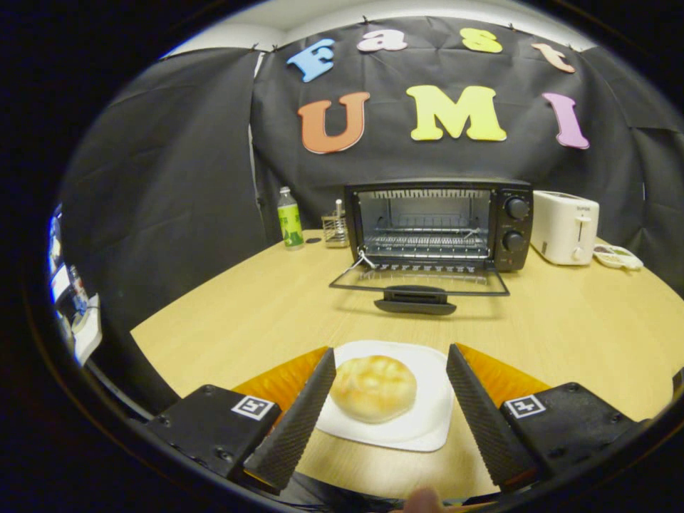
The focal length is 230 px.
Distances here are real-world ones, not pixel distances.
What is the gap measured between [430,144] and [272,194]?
27.22 inches

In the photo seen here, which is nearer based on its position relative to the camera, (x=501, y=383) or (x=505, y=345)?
(x=501, y=383)

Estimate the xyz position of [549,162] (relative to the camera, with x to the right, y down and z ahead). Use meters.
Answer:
(0.707, -0.409, 0.487)

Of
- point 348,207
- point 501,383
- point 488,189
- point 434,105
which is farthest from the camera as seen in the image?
point 434,105

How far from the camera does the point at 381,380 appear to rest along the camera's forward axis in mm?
162

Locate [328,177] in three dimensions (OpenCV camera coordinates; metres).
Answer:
(-0.065, -0.347, 0.835)

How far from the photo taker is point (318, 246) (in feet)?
2.225

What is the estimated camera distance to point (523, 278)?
0.326 metres

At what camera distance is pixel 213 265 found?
815 mm

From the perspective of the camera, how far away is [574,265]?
12.35 inches

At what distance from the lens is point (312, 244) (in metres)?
0.700

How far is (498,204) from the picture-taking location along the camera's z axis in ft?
0.998

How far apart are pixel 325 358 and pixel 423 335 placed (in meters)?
0.173

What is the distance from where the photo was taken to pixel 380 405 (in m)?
0.143

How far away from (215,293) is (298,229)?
320 mm

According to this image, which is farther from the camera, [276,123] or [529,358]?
[276,123]

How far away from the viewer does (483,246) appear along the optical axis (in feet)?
1.233

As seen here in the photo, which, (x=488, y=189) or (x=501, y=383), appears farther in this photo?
(x=488, y=189)

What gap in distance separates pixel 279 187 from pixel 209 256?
0.439 meters

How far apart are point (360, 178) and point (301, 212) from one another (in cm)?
29.5

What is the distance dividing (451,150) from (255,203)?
83.0cm

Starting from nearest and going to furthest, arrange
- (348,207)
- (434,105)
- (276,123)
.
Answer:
(348,207)
(434,105)
(276,123)

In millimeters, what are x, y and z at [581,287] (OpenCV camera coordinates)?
(436, 67, 243)
